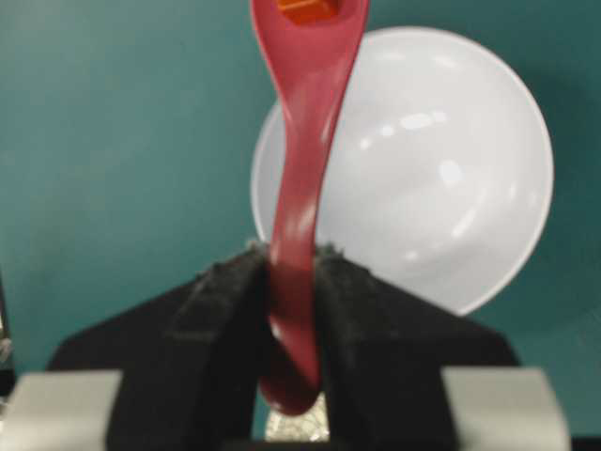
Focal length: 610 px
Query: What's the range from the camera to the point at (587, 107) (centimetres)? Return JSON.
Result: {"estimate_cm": 33.4}
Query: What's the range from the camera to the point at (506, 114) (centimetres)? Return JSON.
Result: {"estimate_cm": 30.1}
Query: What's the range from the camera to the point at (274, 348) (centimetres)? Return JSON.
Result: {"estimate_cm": 15.4}
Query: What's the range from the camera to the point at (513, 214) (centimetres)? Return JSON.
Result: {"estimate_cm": 30.3}
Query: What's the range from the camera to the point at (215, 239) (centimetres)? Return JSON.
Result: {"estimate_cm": 41.5}
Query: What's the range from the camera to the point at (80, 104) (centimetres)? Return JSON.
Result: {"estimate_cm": 48.2}
